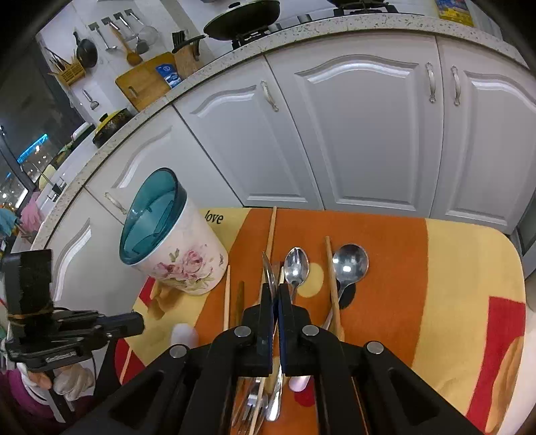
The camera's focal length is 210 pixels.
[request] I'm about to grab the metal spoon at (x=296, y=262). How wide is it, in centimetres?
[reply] 3 centimetres
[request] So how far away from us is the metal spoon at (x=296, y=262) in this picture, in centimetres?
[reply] 23 centimetres
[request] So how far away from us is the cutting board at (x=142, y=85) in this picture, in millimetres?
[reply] 673 millimetres
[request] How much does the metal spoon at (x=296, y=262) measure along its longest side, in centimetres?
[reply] 5 centimetres
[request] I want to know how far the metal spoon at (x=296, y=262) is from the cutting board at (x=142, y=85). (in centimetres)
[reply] 113 centimetres
